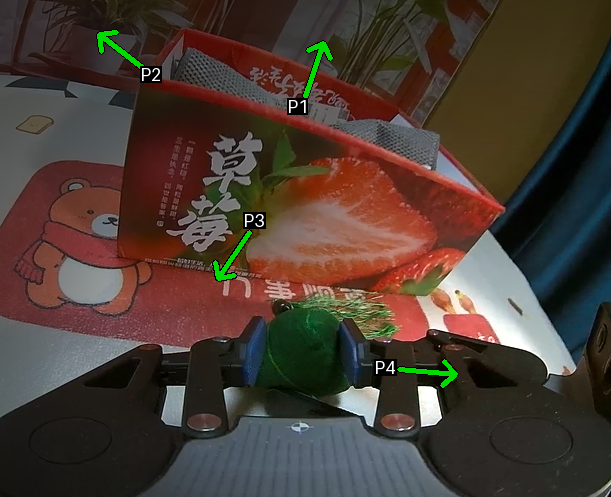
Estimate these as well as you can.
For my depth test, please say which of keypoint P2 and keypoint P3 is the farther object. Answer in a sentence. Keypoint P2 is deeper.
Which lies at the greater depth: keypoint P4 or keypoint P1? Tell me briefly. Probably keypoint P1.
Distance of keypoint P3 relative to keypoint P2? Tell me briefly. About 542 millimetres apart.
